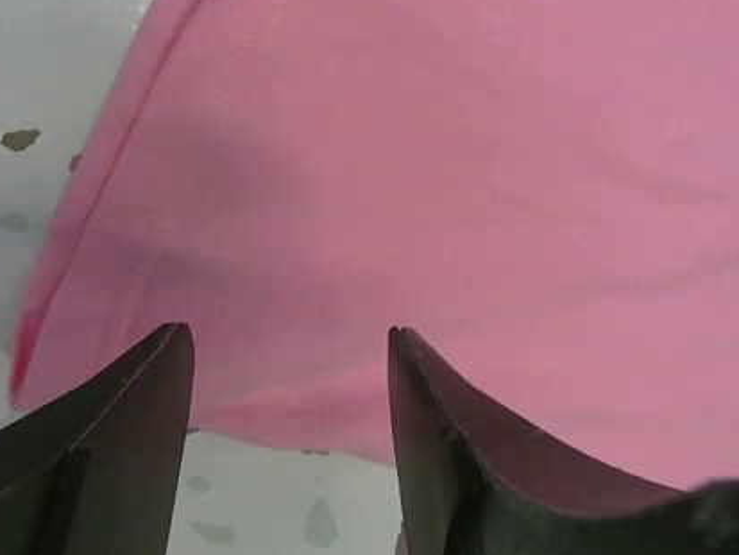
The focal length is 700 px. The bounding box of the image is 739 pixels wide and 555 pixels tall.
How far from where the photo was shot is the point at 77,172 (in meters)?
0.17

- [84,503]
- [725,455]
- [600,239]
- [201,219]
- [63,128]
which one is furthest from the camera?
[725,455]

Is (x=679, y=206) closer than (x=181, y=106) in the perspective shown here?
No

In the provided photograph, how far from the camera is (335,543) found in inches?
9.42

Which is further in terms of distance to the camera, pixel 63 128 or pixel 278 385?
pixel 278 385

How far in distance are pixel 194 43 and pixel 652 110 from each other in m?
0.16

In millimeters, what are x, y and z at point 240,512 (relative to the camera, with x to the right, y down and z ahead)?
(-40, 73, 220)

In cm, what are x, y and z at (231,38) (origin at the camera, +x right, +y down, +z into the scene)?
(-3.6, -6.2, 17.6)

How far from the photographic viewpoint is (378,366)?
0.23m

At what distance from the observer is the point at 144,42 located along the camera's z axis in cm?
16.8

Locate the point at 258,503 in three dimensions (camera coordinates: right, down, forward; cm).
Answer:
(-3.5, 7.1, 22.2)

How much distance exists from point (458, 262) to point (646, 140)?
8.3 cm

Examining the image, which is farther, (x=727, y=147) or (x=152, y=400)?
(x=727, y=147)

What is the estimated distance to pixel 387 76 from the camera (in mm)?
198

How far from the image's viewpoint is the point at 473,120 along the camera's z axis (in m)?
0.21

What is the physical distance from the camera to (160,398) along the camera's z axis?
0.378 feet

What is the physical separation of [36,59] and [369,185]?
0.314 ft

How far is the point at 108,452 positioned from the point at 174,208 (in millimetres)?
104

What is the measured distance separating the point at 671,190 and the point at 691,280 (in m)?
0.04

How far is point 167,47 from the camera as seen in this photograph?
0.17m

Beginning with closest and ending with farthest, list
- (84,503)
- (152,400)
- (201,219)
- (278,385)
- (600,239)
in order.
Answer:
(84,503) < (152,400) < (201,219) < (278,385) < (600,239)

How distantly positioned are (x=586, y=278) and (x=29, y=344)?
0.596 ft

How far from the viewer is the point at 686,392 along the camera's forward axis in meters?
0.29
